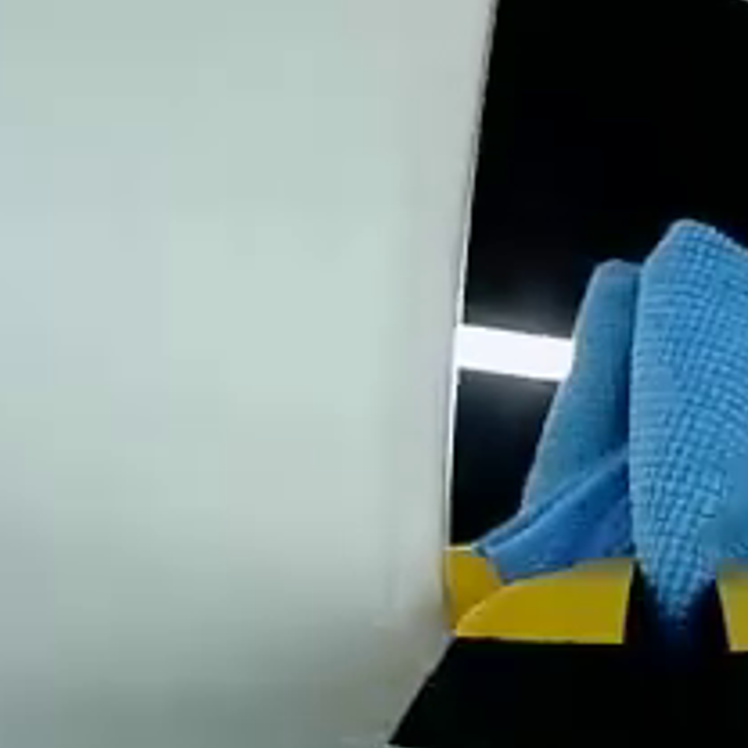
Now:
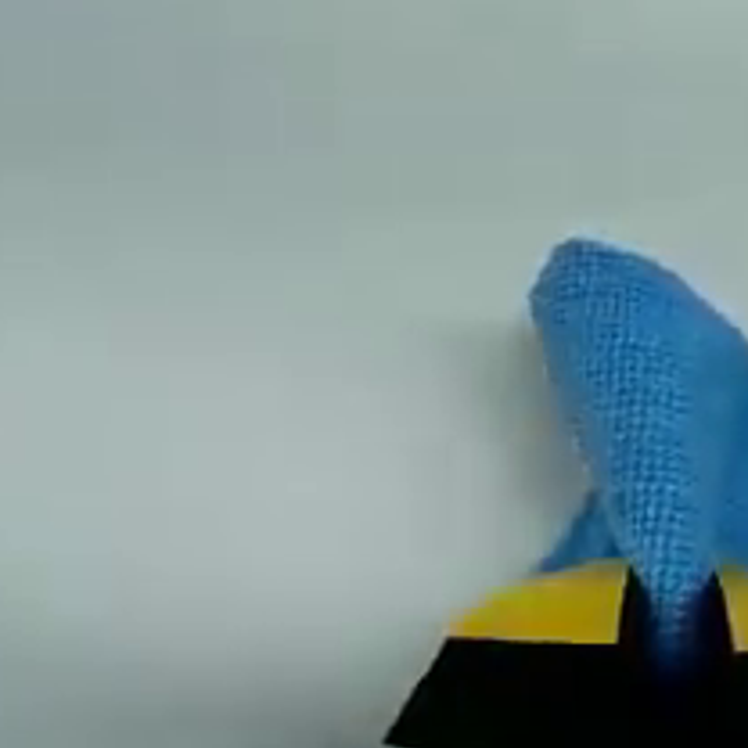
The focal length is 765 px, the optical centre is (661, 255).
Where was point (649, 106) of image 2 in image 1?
out of view
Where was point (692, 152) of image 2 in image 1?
out of view
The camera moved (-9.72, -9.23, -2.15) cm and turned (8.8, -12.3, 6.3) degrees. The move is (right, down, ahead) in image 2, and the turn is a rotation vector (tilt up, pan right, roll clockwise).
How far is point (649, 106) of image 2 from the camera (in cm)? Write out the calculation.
Match in image 1: out of view, so can't triangulate
Depth ~ 21.6 cm
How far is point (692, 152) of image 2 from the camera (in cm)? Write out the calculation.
Match in image 1: out of view, so can't triangulate
Depth ~ 21.2 cm
